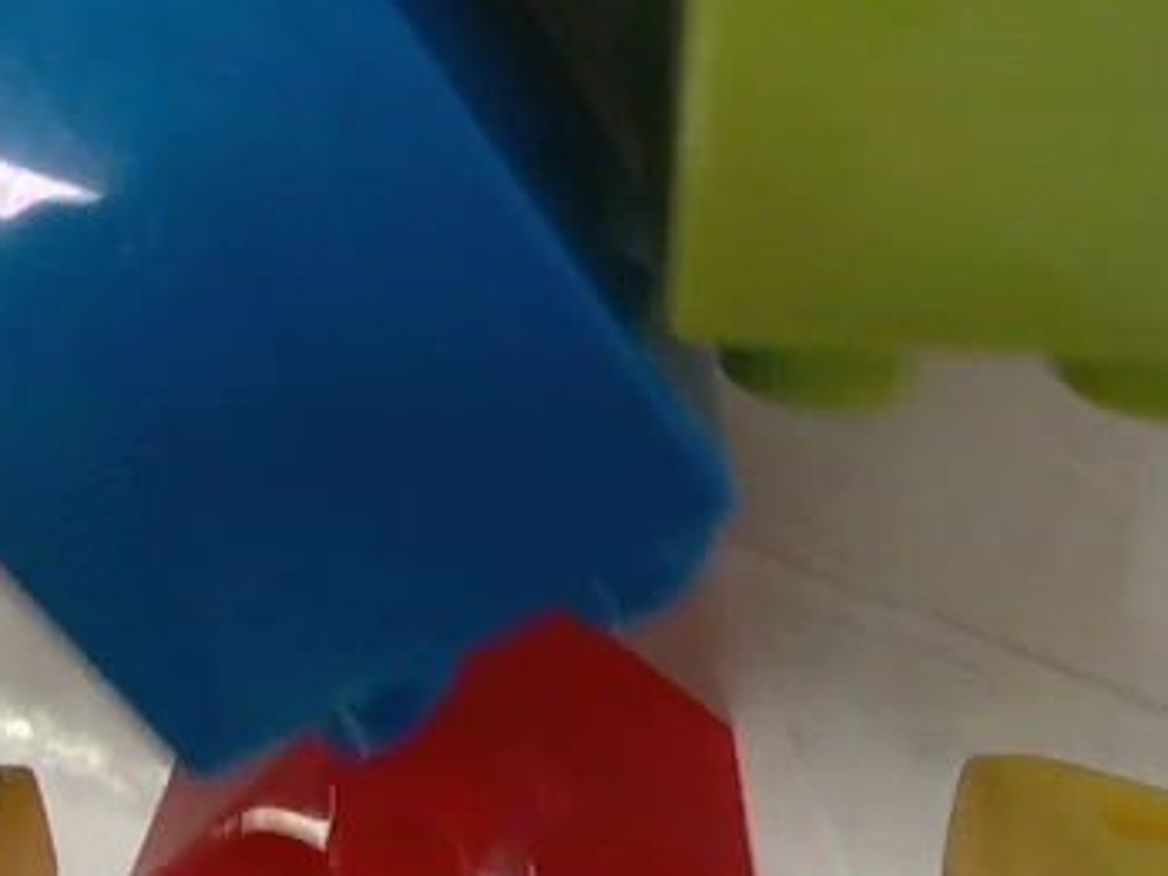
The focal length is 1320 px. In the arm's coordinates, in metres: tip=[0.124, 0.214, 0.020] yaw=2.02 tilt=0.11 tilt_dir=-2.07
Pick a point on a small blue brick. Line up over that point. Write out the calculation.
Small blue brick: at (189, 213)
Going straight down, the gripper lands at: (496, 830)
Offset right in the picture ≈ -0.011 m
Offset up in the picture ≈ 0.052 m
Picture right, in the arm's axes = (cos(yaw), sin(yaw)) = (cos(2.02), sin(2.02)) = (-0.434, 0.901)
Picture up, in the arm's axes = (-sin(yaw), cos(yaw)) = (-0.901, -0.434)
Move = offset right × picture right + offset up × picture up = -0.011 × (-0.434, 0.901) + 0.052 × (-0.901, -0.434) = (-0.042, -0.032) m
Target = tip + move = (0.124, 0.214) + (-0.042, -0.032) = (0.082, 0.182) m
Length of the move = √((-0.042)² + (-0.032)²) = 0.053 m
Lined up before the move (within 0.02 m)? 0.053 ≥ 0.02, so no
